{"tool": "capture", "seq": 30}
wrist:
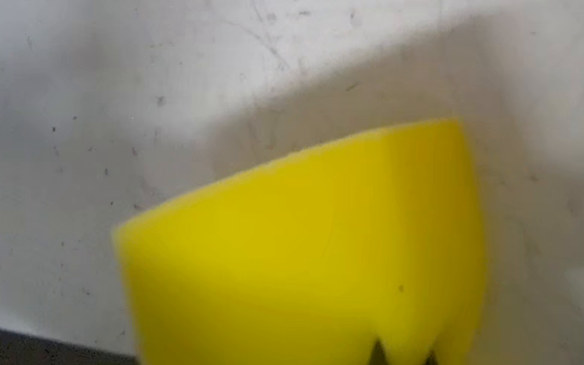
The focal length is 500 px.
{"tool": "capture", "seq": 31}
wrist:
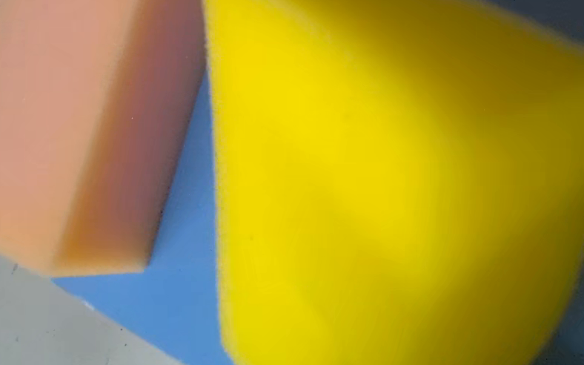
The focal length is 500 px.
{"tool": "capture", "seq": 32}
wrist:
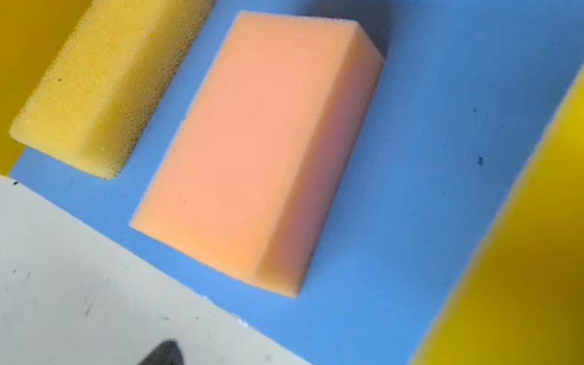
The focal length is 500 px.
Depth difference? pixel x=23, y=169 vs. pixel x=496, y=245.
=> 24.9 cm.
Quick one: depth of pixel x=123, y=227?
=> 28.0 cm.
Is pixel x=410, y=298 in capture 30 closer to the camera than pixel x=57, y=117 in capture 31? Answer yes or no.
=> Yes.
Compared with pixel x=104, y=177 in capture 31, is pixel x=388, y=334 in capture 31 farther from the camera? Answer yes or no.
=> No.
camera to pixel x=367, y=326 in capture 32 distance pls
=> 18.7 cm.
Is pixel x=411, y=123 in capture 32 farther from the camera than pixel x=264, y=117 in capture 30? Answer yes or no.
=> Yes.
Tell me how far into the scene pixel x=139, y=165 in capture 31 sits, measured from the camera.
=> 15.7 cm.
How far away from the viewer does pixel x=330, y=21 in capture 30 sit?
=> 12.2 cm.
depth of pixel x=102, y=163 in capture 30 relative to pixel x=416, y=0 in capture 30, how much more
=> 9.7 cm.
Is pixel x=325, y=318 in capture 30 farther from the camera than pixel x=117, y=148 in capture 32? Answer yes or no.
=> No.
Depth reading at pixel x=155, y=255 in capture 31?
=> 16.8 cm.
